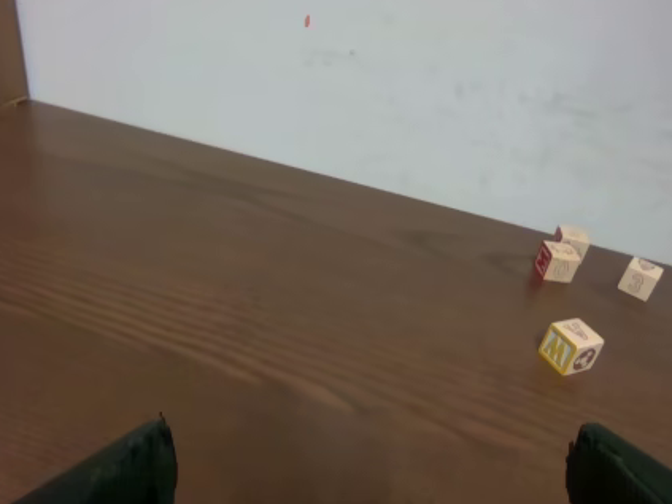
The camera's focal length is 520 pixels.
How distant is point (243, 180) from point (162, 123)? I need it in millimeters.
about 160 millimeters
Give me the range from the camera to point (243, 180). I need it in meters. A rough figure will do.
about 0.59 meters
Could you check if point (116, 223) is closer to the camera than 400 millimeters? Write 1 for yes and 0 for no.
0
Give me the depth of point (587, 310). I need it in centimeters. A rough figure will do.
about 47 centimeters
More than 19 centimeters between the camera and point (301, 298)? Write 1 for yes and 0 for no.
1
